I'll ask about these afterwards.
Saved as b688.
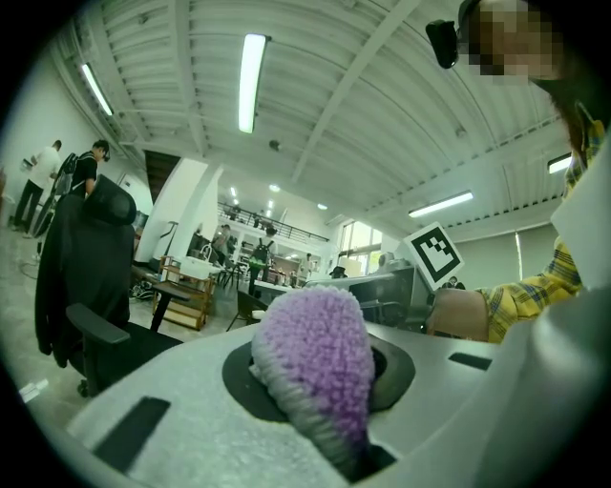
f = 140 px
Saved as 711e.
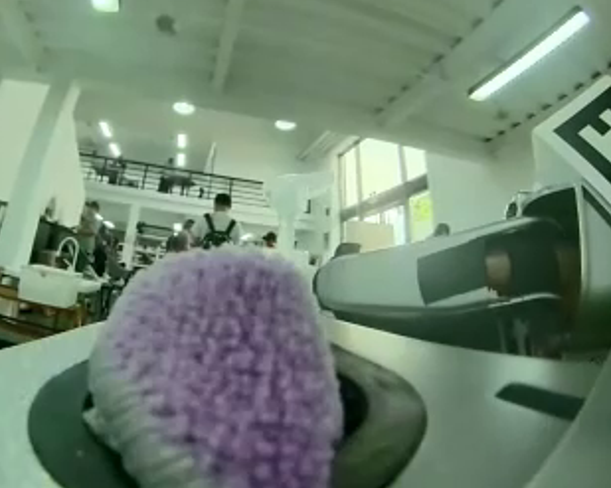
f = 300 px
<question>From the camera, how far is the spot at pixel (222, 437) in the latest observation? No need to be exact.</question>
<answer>8 centimeters</answer>
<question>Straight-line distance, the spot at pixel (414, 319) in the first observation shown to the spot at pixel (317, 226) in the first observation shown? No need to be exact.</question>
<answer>536 centimeters</answer>
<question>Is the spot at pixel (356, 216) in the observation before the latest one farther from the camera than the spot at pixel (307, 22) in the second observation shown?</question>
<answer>Yes</answer>
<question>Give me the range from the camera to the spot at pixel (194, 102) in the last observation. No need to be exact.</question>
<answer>255 centimeters</answer>
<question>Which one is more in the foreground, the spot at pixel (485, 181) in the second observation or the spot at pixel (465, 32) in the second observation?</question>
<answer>The spot at pixel (465, 32) in the second observation</answer>
